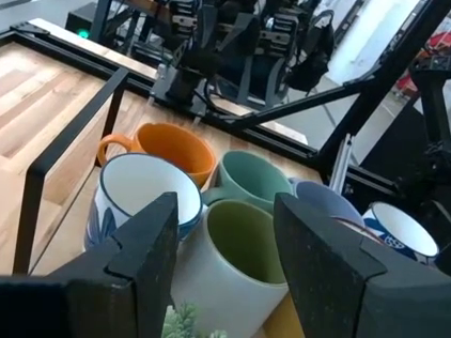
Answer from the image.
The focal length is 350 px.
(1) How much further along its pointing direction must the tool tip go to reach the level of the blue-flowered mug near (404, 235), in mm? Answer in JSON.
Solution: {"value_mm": 232}
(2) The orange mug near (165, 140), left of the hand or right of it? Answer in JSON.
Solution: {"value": "left"}
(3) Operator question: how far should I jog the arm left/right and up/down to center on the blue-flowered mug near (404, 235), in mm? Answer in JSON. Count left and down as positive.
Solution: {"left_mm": -219, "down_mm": 167}
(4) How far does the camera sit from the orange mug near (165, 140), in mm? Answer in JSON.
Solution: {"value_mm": 392}
